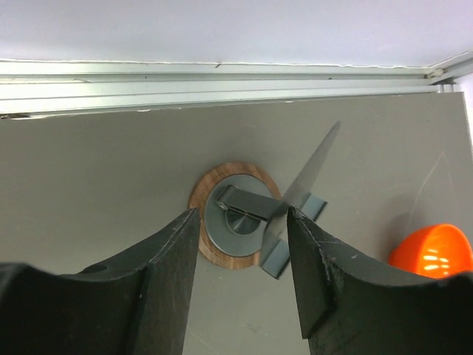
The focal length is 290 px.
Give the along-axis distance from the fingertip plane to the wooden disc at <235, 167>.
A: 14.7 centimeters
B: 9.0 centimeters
B
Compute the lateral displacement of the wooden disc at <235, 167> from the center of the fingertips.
Left: 0.6 centimeters
